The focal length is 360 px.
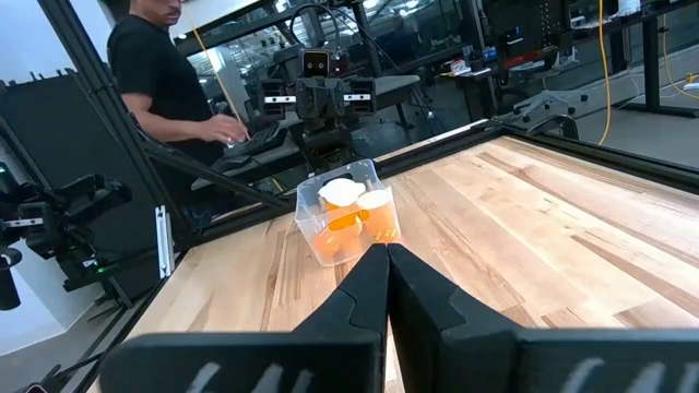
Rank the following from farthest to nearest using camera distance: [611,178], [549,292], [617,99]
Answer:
[617,99]
[611,178]
[549,292]

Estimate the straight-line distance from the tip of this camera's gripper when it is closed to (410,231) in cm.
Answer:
41.4

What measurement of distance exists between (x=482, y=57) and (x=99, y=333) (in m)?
3.38

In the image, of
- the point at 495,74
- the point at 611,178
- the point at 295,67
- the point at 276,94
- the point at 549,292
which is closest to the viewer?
the point at 549,292

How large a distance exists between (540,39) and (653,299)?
8.041ft

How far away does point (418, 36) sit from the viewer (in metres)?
3.60

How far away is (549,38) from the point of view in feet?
7.45

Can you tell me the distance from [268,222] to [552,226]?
0.55m

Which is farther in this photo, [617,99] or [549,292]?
[617,99]

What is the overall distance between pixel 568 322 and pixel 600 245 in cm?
11.7

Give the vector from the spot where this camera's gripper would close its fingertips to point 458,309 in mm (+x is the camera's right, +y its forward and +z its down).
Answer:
(8, -45, 2)

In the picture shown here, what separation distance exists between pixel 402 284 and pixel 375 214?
0.40m

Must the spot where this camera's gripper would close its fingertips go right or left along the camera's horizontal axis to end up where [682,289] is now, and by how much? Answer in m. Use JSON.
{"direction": "right", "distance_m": 0.252}

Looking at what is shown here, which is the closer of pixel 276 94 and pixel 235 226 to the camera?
pixel 276 94

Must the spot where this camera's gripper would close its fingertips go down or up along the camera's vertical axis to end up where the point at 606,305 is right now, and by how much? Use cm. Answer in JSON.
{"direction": "down", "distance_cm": 7.3}

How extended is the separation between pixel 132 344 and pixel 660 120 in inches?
140.09

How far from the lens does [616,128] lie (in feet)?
9.20

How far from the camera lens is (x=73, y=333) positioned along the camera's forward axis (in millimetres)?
2613

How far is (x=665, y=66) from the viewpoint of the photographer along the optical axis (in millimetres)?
3391

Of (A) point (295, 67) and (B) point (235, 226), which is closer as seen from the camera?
(A) point (295, 67)

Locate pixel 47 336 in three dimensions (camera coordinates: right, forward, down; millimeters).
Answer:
(-2331, 2636, 1061)

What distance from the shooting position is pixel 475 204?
528 millimetres

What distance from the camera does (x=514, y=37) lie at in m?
2.22

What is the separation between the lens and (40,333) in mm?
2619

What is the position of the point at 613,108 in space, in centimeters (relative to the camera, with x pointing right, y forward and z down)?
(238.0, 325.1, -81.1)

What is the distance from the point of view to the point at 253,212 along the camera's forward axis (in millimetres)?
798

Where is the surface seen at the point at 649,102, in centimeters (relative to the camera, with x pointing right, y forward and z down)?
(245.4, 293.8, -78.8)
